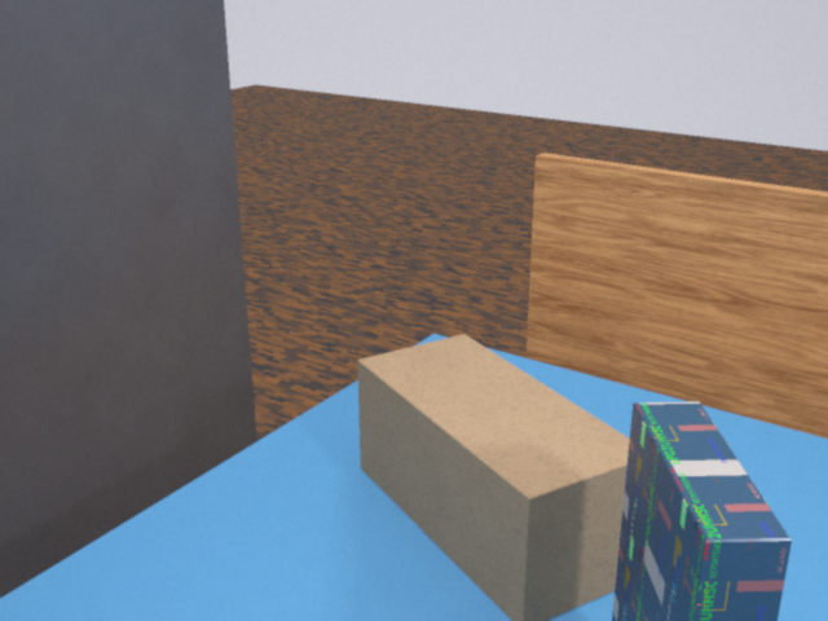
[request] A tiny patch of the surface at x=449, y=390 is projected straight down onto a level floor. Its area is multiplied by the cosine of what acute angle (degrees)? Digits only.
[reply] 0
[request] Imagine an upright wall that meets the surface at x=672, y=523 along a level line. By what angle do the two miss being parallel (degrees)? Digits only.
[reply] 0
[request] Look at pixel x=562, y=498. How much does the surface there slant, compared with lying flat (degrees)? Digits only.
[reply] 90
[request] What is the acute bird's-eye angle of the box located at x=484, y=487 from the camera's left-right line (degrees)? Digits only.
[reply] 60
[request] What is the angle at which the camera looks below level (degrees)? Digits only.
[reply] 22
